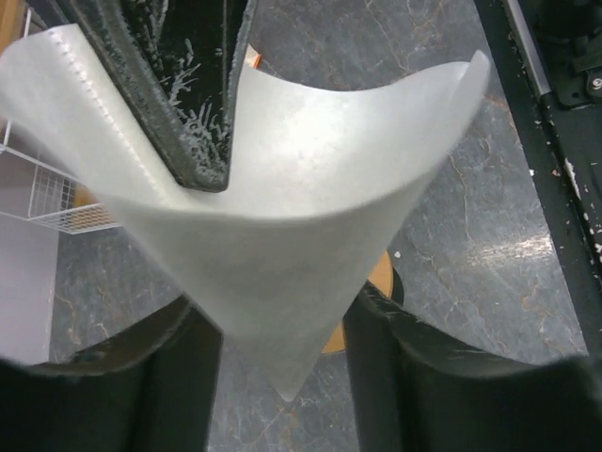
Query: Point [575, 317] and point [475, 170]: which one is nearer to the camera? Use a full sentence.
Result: Comparing point [575, 317] with point [475, 170], the nearer to the camera is point [575, 317].
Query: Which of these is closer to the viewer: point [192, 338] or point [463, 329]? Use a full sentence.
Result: Out of point [192, 338] and point [463, 329], closest to the camera is point [192, 338].
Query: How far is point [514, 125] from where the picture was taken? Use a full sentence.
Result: Looking through the camera, point [514, 125] is about 451 mm away.
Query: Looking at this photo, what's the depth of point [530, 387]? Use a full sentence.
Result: Measured from the camera, point [530, 387] is 40 mm away.
